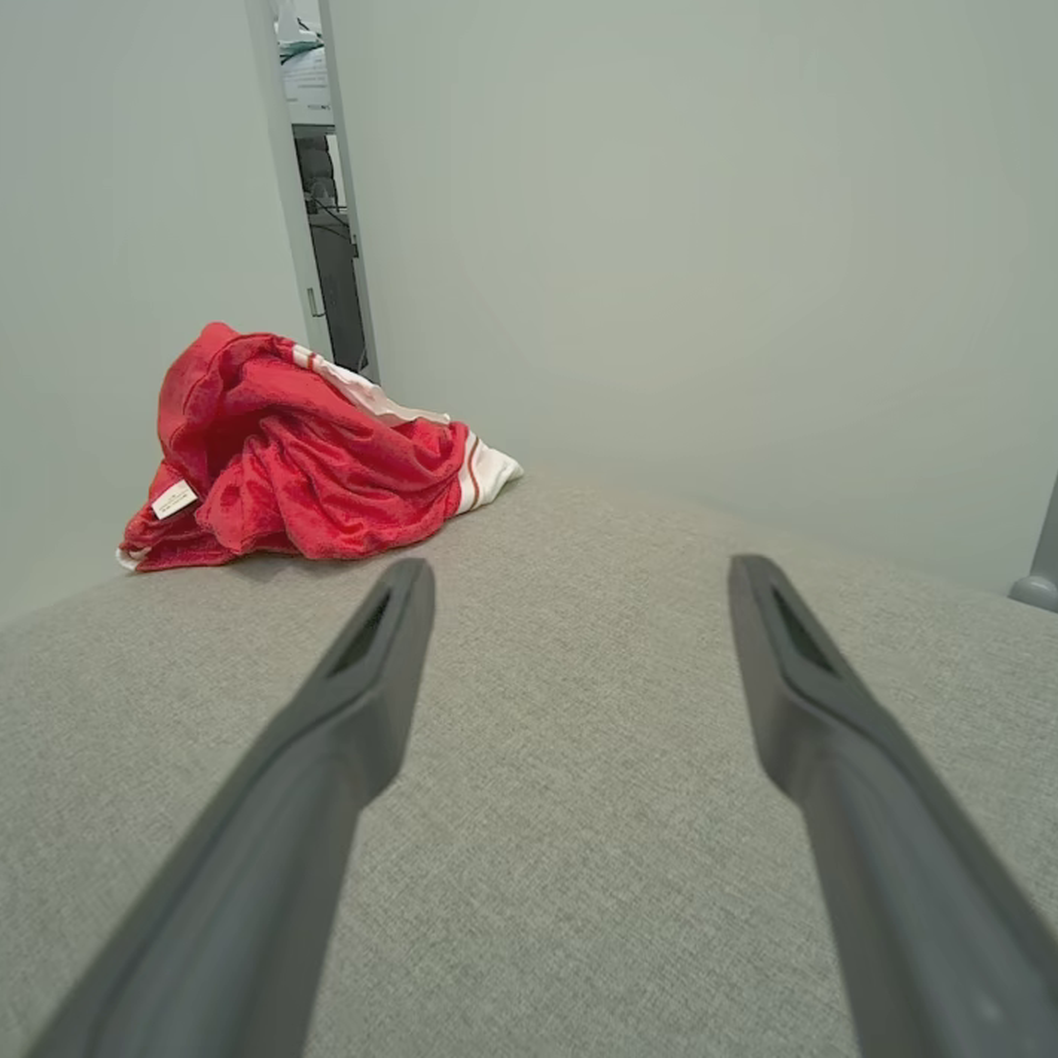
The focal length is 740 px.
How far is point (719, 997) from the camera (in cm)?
21.2
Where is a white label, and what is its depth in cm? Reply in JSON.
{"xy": [179, 497], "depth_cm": 48.1}
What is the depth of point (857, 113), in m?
0.63
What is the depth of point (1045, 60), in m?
0.53
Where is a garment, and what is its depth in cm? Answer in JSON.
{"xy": [311, 472], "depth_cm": 46.3}
